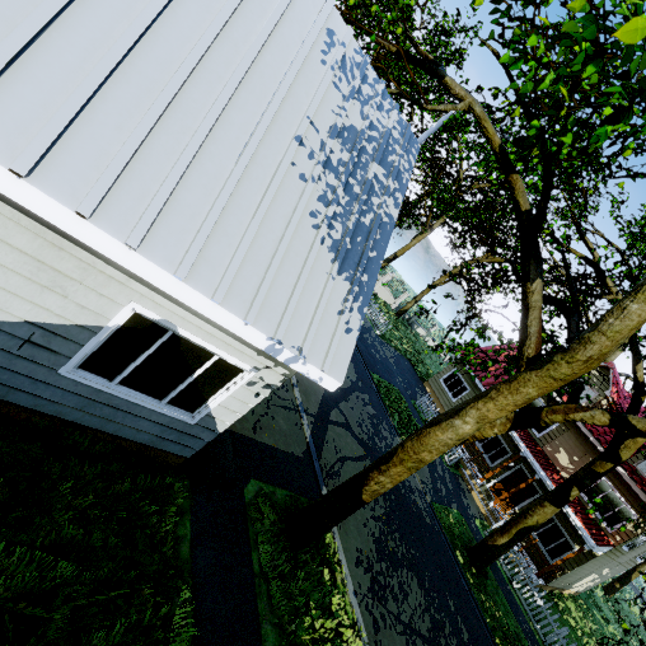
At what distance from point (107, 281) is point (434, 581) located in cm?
1212

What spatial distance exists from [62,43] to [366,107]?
4.26 meters

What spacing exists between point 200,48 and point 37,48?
1.54 meters

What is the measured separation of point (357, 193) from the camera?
6.17 meters

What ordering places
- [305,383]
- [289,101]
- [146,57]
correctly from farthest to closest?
[305,383] > [289,101] > [146,57]

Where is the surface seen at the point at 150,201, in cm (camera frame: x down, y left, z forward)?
(-117, 163, 392)

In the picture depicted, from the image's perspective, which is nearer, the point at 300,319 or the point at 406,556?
the point at 300,319

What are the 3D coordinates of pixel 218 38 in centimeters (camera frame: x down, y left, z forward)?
(-315, 115, 443)

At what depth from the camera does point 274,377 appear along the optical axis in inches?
242

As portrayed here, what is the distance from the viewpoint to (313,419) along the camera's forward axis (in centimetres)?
1245

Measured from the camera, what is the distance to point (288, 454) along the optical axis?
32.9 ft

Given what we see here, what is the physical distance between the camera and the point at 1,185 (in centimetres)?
322

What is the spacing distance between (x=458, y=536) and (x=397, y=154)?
1447 cm

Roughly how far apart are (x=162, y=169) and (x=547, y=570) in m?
21.1

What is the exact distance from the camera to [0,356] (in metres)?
4.76

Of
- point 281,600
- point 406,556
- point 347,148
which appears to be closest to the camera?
point 347,148

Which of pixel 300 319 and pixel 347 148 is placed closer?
pixel 300 319

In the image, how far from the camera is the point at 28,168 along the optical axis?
3.21m

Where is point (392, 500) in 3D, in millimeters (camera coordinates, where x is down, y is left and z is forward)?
(5616, -2235, 13098)

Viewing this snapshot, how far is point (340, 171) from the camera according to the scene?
588 cm

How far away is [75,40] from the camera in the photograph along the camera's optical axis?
3463 millimetres

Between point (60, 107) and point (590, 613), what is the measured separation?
32522mm

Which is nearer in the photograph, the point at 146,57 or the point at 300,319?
the point at 146,57
